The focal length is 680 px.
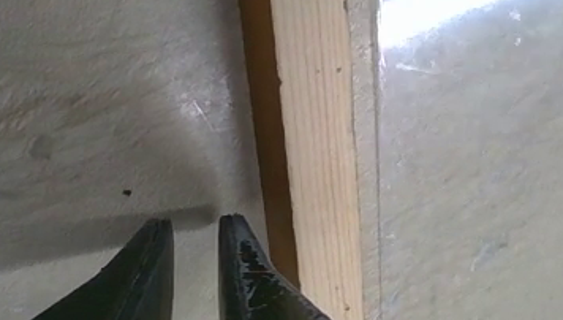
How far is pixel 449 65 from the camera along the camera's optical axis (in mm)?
160

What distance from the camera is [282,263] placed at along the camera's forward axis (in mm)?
162

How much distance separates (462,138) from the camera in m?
0.17

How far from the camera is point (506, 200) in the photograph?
7.41 inches

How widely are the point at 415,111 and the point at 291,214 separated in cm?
4.0

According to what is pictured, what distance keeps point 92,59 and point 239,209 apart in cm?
5.0

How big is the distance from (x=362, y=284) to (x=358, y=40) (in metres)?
0.06

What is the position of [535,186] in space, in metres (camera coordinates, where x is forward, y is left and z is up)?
(0.189, -0.068, -0.007)

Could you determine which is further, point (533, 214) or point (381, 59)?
point (533, 214)

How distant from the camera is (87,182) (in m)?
0.14

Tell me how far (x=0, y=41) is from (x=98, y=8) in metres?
0.02

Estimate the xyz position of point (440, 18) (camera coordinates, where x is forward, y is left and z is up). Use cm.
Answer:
(15.3, -3.5, 3.2)

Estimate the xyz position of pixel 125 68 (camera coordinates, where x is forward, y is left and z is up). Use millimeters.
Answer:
(132, 31, 18)

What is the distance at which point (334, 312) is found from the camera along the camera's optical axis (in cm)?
16.7

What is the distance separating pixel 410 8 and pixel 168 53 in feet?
0.18

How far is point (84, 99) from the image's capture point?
13.2 centimetres

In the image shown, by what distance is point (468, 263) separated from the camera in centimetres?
19.5

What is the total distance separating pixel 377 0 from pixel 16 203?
87 mm

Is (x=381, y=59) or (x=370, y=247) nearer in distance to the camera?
(x=381, y=59)

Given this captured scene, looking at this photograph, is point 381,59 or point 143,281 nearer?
point 143,281

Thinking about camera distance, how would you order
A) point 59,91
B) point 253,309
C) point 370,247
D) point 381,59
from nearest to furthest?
point 253,309 → point 59,91 → point 381,59 → point 370,247

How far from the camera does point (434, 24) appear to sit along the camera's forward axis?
0.15 m

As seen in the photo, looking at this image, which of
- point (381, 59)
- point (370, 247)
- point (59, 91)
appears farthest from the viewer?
point (370, 247)
